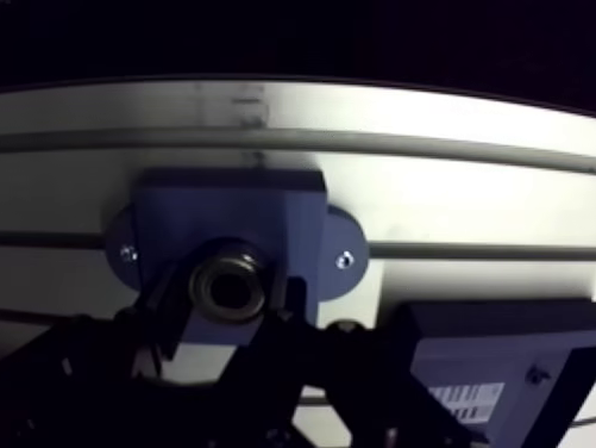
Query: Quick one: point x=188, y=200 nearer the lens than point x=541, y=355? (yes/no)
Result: Yes.
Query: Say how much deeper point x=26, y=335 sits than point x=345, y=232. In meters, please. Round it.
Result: About 0.03m.
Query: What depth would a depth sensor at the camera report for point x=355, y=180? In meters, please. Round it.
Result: About 0.19m.
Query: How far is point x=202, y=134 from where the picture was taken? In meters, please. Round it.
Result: About 0.19m.
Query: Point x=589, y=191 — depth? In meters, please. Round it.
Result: About 0.20m.
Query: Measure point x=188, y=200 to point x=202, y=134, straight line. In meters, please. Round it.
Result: About 0.03m.
